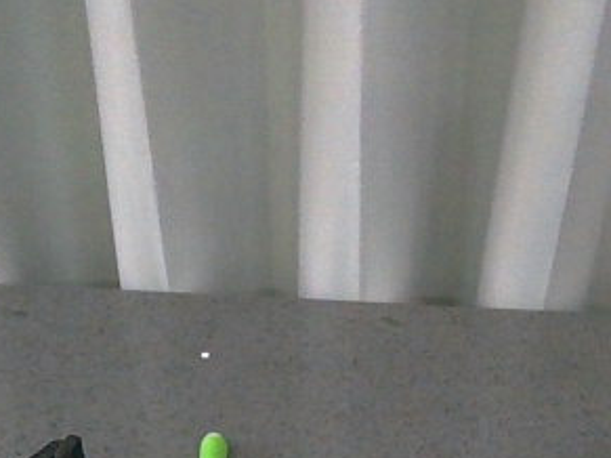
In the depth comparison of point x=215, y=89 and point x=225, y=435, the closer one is point x=225, y=435.
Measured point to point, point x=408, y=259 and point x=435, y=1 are 201 mm apart.
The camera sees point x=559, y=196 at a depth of 607 mm.
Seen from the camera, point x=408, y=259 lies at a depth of 668 mm.
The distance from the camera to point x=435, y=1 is 574 mm.
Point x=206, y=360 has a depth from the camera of 597 mm.
